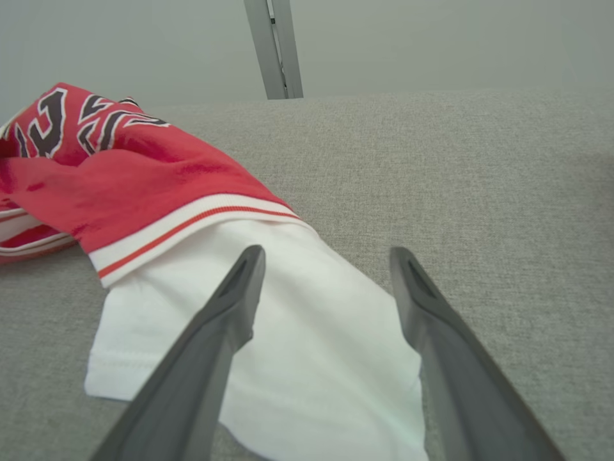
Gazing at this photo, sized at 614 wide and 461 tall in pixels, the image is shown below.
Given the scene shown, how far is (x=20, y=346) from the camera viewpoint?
0.492ft

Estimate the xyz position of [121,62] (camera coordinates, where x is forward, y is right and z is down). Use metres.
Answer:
(0.634, -0.375, -0.339)

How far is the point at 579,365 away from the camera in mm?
106

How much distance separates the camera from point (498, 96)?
0.266 metres

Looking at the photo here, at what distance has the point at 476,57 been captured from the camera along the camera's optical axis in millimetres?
516

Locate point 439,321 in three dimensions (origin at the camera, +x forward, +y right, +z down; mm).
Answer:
(76, 32, 22)

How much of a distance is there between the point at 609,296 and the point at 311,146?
190 mm

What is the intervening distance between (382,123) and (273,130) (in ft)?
0.301

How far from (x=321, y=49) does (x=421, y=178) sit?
0.475 metres

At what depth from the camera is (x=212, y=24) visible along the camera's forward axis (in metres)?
0.564

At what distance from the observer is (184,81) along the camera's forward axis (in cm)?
64.1

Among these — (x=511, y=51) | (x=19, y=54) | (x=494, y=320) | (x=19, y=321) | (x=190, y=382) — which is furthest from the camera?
(x=19, y=54)

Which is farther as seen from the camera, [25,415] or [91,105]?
[91,105]

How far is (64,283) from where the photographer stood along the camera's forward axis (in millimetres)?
174

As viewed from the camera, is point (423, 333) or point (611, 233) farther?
point (611, 233)

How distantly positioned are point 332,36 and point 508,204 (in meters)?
0.504

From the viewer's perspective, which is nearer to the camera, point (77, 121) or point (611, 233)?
point (611, 233)

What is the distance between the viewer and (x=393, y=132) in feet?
0.780

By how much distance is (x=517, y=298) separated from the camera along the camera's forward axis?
0.415 ft

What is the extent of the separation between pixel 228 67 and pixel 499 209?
23.45 inches

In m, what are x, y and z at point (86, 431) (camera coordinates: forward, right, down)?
(0.118, -0.083, 0.076)

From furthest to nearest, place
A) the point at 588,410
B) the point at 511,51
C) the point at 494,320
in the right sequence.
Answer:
the point at 511,51 > the point at 494,320 > the point at 588,410

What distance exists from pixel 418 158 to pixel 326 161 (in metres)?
0.061
